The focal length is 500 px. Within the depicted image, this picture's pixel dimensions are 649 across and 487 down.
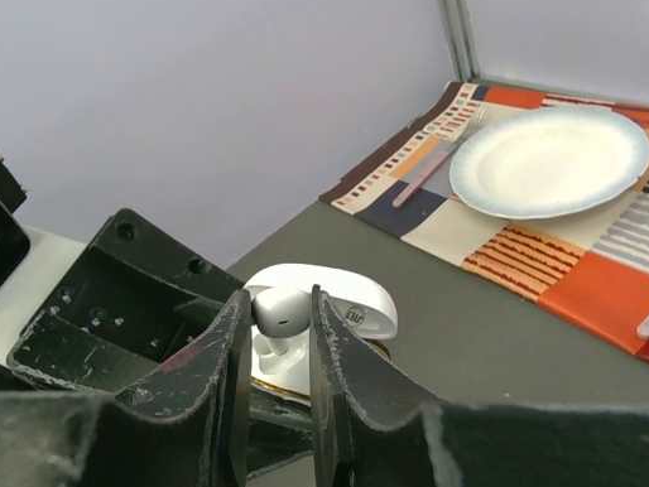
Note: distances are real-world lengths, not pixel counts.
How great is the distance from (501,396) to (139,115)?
0.514 meters

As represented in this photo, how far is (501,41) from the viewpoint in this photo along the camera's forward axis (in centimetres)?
79.6

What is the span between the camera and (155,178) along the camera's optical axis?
0.647m

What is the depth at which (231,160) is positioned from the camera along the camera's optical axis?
69.9 centimetres

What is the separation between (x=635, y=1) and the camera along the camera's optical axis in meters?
0.602

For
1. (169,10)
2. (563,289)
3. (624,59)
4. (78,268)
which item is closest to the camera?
(78,268)

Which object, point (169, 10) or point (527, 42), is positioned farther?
point (527, 42)

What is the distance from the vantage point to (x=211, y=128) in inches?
26.11

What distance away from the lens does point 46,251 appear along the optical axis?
20.1 cm

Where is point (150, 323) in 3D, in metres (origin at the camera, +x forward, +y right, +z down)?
(0.203, -0.073, 0.033)

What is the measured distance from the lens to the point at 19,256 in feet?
0.632

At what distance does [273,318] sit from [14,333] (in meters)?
0.113

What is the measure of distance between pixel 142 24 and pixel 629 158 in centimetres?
56.7

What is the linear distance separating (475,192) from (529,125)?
0.449 ft

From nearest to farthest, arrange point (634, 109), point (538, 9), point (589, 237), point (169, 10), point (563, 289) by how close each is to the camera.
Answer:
point (563, 289), point (589, 237), point (169, 10), point (634, 109), point (538, 9)

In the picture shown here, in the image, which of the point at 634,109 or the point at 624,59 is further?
the point at 624,59

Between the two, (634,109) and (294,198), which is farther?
(294,198)

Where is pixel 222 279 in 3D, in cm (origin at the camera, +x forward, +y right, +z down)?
(19.4, -4.0, 1.4)

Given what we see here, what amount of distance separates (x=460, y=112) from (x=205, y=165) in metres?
0.401

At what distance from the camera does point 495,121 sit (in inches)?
28.36

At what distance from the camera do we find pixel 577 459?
0.108 feet

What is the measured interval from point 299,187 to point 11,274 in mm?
604

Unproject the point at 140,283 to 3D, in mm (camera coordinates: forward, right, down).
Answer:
(198, -75, 16)
